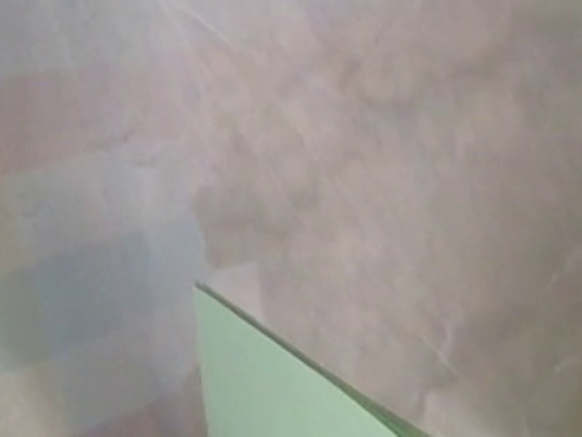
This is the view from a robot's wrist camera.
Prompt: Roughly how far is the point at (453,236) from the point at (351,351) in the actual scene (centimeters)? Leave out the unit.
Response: 3.0

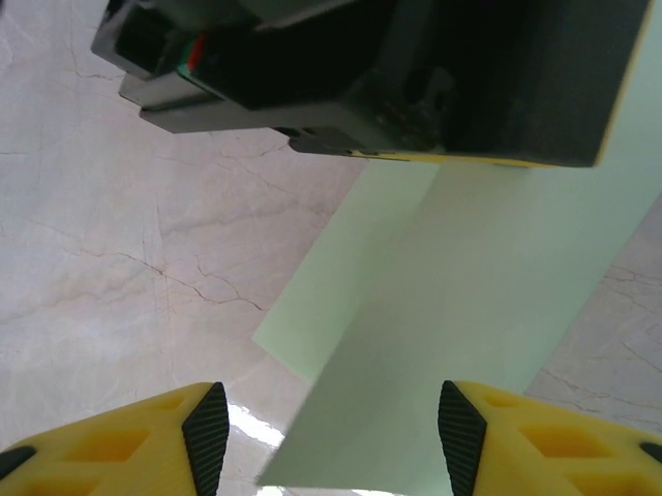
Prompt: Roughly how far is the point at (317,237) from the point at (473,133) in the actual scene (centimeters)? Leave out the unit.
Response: 11.6

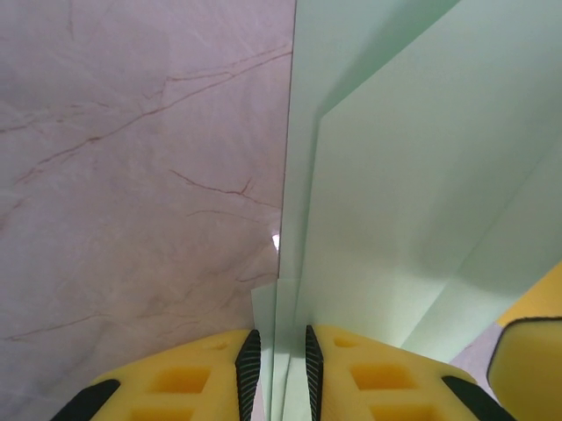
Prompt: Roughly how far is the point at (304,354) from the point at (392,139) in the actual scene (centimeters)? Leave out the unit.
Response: 6.6

